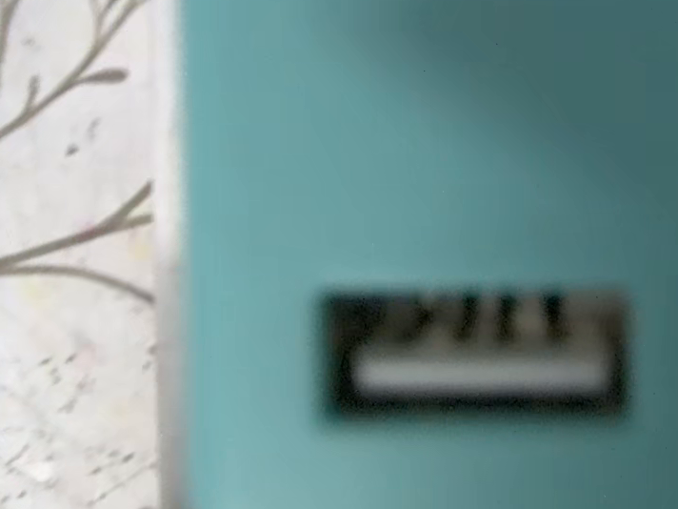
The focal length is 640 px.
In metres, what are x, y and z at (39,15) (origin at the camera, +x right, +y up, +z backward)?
(-0.046, 0.037, -0.116)

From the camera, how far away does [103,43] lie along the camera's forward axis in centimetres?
11.4

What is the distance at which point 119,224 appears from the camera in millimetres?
116

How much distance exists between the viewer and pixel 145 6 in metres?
0.111

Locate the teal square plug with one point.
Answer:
(474, 140)

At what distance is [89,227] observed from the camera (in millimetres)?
117

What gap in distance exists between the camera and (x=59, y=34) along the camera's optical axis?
0.116 m

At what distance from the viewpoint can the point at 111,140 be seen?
115 mm

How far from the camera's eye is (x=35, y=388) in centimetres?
12.3

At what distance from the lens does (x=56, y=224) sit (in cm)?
11.9
